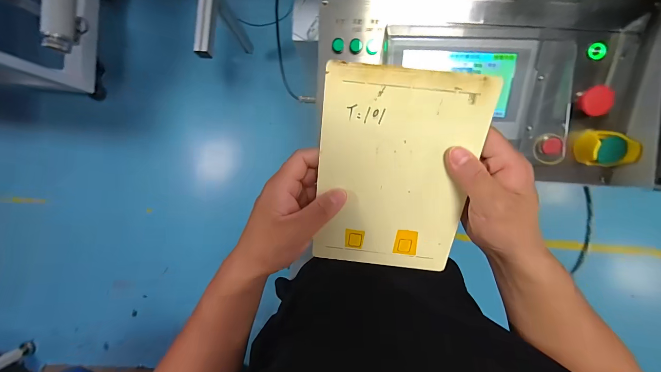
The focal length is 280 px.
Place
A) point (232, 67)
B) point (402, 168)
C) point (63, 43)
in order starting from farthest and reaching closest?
point (232, 67) → point (63, 43) → point (402, 168)

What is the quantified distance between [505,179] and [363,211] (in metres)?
0.123

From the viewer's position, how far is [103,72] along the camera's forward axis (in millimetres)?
1420

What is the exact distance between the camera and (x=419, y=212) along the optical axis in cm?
27.2

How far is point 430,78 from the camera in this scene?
22.4 cm

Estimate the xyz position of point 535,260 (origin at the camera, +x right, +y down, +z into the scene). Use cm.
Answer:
(18.4, 6.7, 25.4)

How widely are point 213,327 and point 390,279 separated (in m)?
0.240

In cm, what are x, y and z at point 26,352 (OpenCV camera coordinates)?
(-156.5, 85.3, 145.7)

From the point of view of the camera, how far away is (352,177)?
0.261 m

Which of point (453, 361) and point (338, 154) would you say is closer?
point (338, 154)

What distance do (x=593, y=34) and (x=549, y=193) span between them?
54.13 inches

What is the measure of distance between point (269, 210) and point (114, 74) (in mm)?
1716

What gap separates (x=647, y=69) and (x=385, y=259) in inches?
17.62

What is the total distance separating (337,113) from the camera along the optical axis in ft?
0.782

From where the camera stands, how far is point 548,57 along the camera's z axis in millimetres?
387

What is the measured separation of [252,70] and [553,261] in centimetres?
138.9

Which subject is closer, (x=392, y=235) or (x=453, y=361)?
(x=392, y=235)

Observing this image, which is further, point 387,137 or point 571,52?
point 571,52

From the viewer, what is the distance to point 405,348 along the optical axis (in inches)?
14.72

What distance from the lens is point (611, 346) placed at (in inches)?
11.15

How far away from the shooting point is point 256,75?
4.504 feet

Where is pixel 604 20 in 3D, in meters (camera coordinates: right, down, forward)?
(0.366, -0.221, 0.379)

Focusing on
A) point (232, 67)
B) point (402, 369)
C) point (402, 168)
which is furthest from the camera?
point (232, 67)
